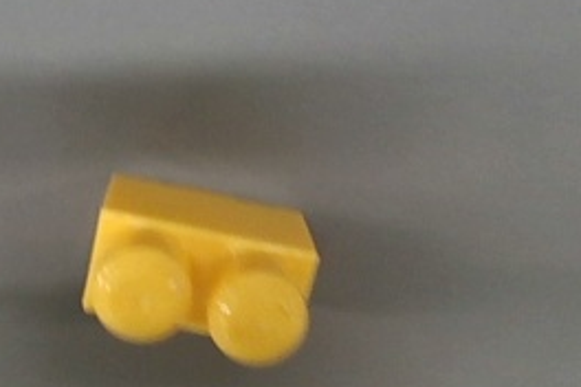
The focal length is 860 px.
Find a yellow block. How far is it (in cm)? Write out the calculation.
Location: (188, 260)
Endpoints: (92, 251), (308, 293)
Size in pixels = sqrt((308 - 92)^2 + (293 - 251)^2) = 220 px
Real size: about 6.0 cm
Distance from the camera = focal length * real size / size in pixels = 860 * 6.0 / 220 = 23.5 cm
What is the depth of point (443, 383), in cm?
28.8
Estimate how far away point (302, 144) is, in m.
0.269
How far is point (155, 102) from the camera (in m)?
0.265
